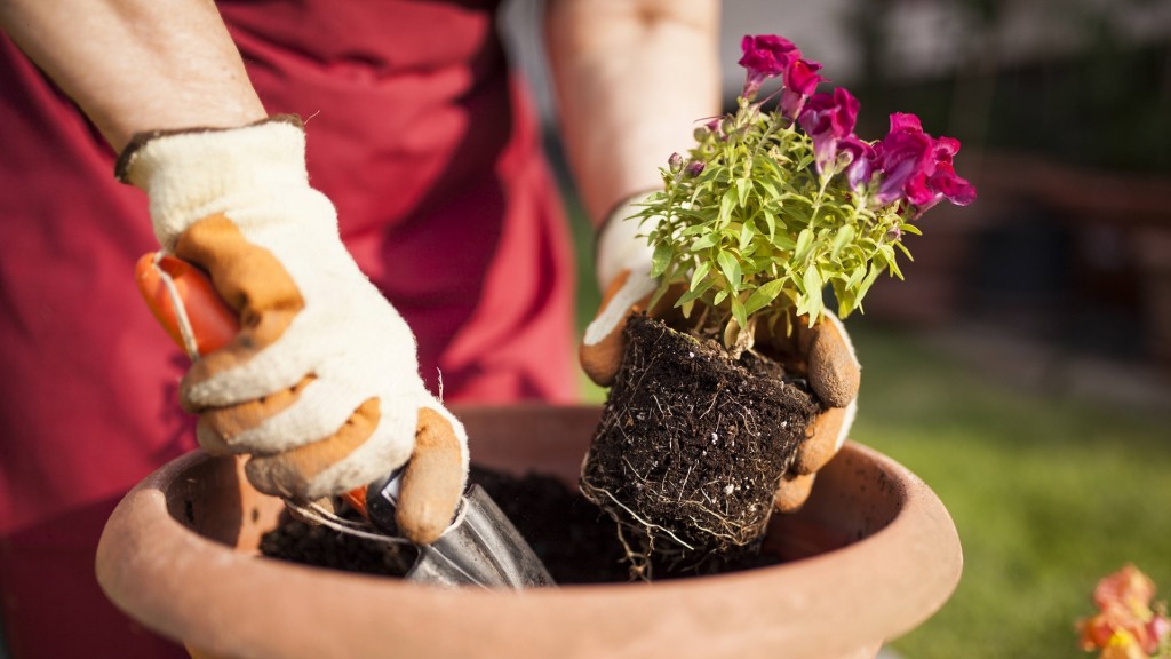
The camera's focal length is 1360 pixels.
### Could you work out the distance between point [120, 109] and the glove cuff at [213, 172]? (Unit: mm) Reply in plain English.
It comes to 57 millimetres.

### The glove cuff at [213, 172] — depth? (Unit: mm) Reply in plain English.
565 millimetres or so.

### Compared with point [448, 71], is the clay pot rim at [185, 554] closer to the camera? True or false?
True.

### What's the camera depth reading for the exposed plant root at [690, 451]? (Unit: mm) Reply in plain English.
About 615 millimetres.

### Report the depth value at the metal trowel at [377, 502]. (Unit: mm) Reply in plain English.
Somewhere near 581 millimetres.

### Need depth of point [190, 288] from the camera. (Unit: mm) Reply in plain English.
548 millimetres from the camera.

